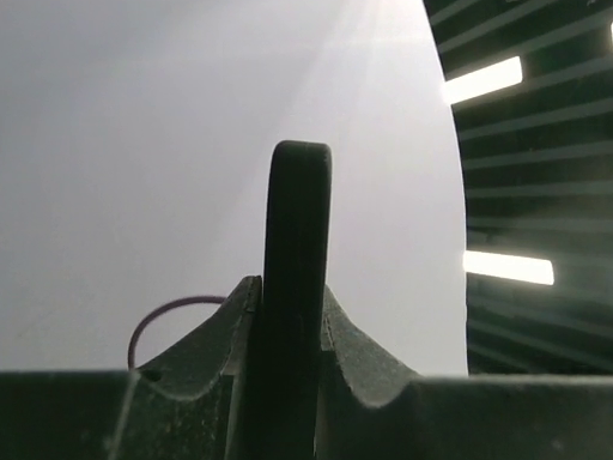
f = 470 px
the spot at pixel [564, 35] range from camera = 289.4 cm
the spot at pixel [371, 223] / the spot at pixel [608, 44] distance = 271.8 cm
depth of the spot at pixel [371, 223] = 82.8 cm
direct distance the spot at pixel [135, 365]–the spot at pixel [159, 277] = 13.9 cm
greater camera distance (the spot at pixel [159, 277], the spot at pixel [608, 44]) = The spot at pixel [608, 44]
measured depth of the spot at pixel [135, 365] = 69.6 cm
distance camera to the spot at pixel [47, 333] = 64.8 cm
